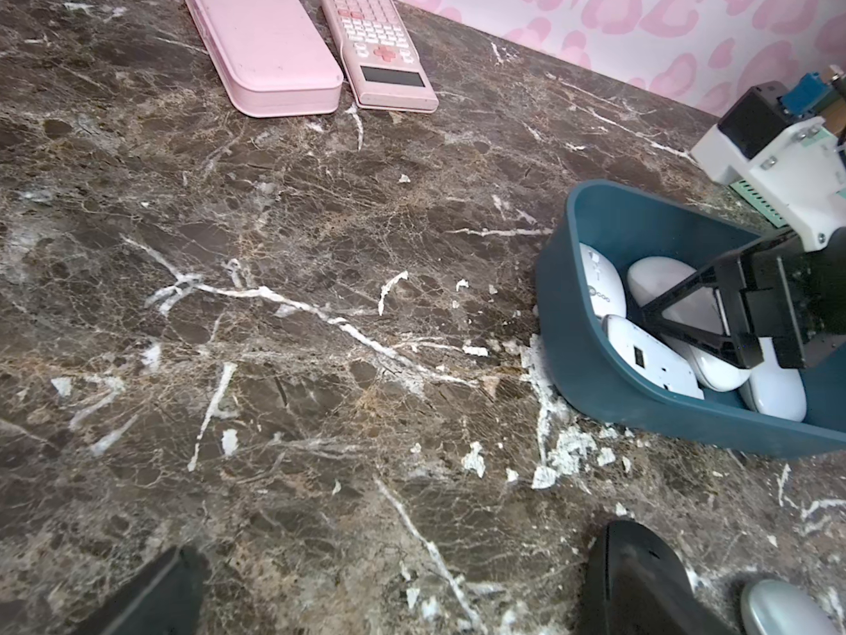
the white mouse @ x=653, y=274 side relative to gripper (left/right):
Right
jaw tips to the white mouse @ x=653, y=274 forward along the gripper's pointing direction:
0.25 meters
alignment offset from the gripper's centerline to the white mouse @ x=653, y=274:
0.20 meters to the right and 0.03 meters down
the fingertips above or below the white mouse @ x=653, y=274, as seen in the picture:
Below
